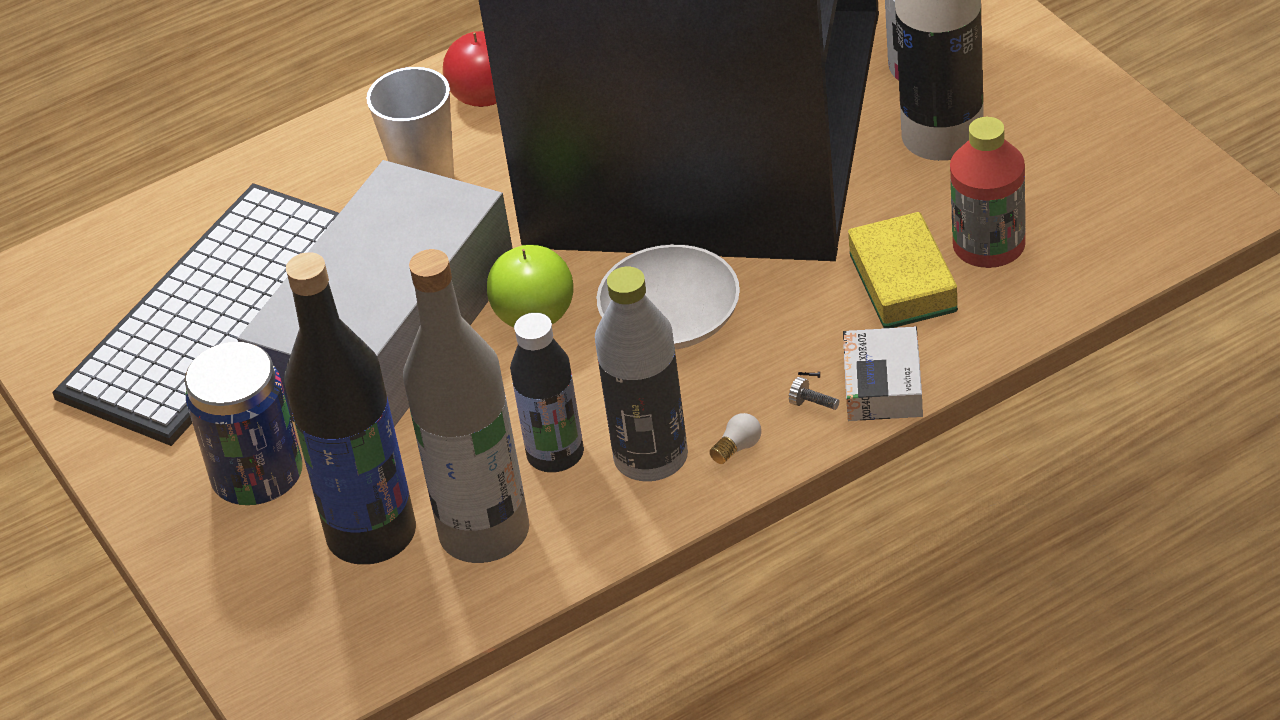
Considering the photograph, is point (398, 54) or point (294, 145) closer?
point (294, 145)

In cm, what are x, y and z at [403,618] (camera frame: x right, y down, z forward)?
(-19.0, 20.8, 235.6)

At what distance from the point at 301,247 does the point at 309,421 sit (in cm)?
40.3

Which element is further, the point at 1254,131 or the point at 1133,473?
the point at 1254,131

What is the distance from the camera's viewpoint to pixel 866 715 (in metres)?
3.11

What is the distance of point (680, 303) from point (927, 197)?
25.5 cm

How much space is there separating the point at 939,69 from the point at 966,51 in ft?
0.09

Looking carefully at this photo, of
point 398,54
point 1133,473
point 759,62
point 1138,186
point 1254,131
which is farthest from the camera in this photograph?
point 398,54

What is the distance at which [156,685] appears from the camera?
3.24 metres

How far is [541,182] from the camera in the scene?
102.02 inches

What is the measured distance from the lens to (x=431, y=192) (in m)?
2.58

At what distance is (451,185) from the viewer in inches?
101.92

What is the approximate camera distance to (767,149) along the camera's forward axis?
251.9 cm

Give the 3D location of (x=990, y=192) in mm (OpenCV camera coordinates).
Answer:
(301, -144, 2512)

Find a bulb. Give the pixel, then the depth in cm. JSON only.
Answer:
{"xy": [736, 437], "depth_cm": 242.9}

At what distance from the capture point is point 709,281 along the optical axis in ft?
8.47

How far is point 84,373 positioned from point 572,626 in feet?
1.72

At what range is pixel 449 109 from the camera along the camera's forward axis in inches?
104.70

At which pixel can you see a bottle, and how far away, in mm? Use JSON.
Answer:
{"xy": [345, 426], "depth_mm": 2287}
